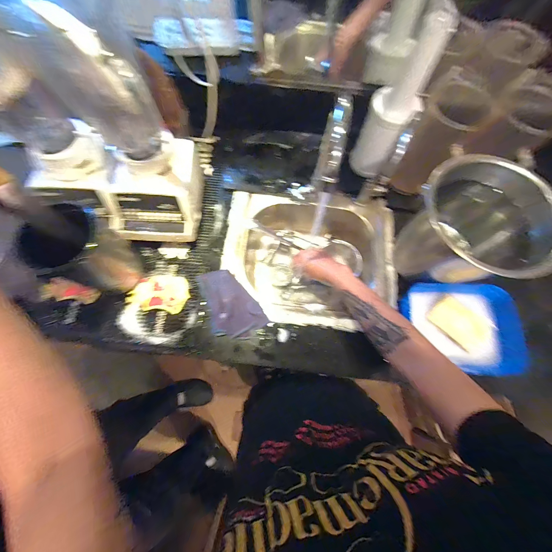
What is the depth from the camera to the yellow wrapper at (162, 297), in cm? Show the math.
Opposite edges: (129, 292), (190, 298)
True span across the line of sight ≈ 13.5 cm
Span in the image = √((190 - 129)² + (298 - 292)²) = 61 px
Focal length ≈ 240 px
Distance = focal length · true span / span in the image = 240 · 13.5 / 61 = 53.1 cm
